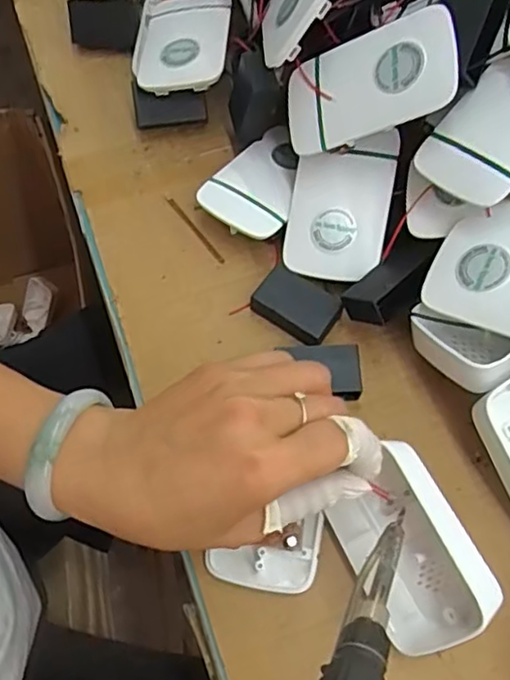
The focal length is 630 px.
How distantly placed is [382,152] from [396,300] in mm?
95

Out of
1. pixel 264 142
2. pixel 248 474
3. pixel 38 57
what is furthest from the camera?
pixel 38 57

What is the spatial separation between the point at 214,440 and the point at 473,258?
174mm

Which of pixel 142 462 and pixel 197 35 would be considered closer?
pixel 142 462

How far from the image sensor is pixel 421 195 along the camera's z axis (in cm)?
36.5

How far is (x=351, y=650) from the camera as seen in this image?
0.239m

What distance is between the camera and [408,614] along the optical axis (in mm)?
320

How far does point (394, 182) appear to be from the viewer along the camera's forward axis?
1.247ft

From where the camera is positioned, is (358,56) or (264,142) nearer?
(358,56)

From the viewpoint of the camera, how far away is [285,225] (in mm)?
389

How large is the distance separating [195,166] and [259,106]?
0.063 m

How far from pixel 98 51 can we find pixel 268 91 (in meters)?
0.163

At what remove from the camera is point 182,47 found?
1.384 feet

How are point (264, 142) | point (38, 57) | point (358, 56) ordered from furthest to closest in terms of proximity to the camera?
point (38, 57), point (264, 142), point (358, 56)

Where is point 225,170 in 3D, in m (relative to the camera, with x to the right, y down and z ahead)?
(-0.019, -0.109, 0.411)

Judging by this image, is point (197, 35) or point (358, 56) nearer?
point (358, 56)

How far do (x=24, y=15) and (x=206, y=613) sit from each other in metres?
0.457

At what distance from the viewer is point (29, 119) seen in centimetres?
91.8

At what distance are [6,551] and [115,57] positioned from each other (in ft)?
1.200

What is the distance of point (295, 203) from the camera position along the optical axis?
390 mm

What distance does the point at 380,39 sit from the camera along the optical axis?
1.166 ft

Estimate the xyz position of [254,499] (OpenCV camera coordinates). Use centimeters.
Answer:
(0.0, 6.4, 25.3)

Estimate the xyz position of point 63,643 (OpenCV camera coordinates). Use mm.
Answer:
(-160, 254, 518)
